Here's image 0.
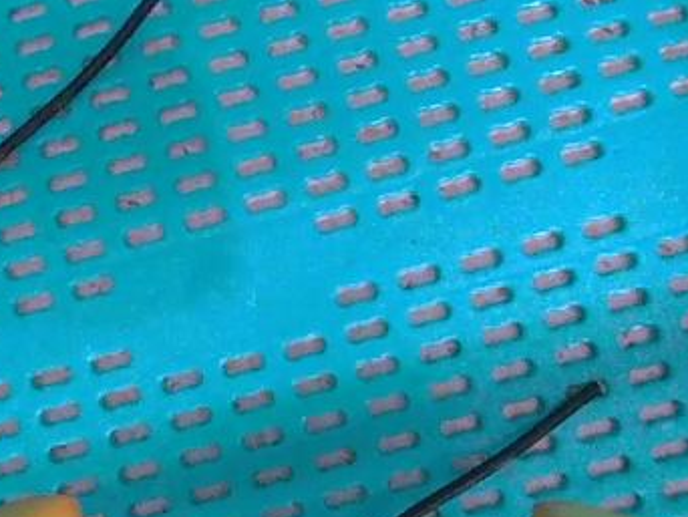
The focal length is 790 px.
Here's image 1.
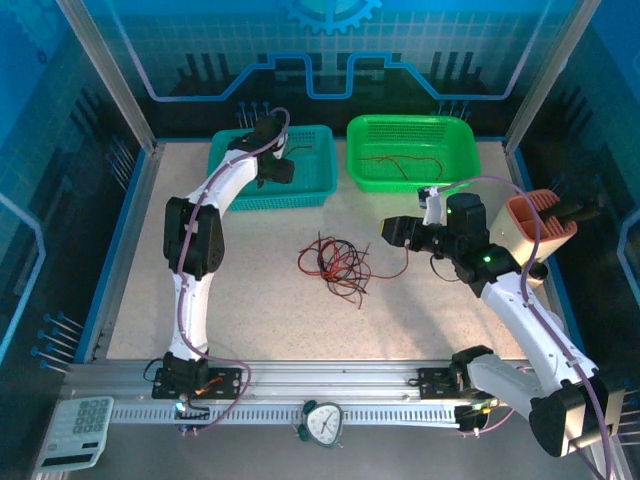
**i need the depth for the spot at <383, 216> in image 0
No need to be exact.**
188 millimetres

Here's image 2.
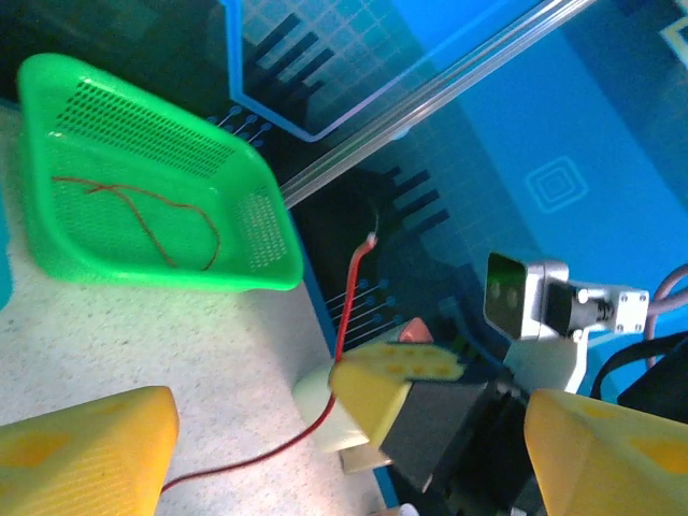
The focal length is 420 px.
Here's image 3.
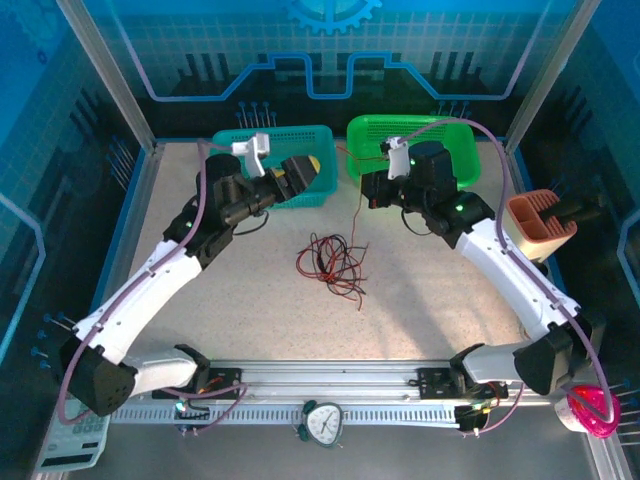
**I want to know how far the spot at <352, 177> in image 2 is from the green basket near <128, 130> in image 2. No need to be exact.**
439 millimetres

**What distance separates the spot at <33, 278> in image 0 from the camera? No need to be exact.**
185 millimetres

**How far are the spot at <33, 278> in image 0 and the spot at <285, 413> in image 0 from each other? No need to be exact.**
69 millimetres

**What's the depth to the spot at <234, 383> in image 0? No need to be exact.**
184 millimetres

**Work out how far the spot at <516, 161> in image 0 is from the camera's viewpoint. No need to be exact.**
191 millimetres

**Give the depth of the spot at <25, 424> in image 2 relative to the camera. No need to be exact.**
72 millimetres

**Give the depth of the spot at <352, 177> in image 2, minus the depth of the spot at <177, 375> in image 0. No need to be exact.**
682 millimetres

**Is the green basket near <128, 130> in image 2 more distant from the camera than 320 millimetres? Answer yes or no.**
yes

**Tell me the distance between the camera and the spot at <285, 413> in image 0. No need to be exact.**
184 millimetres

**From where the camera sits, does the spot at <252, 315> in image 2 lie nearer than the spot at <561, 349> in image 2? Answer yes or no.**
no

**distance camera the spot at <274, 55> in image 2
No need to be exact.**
588 millimetres

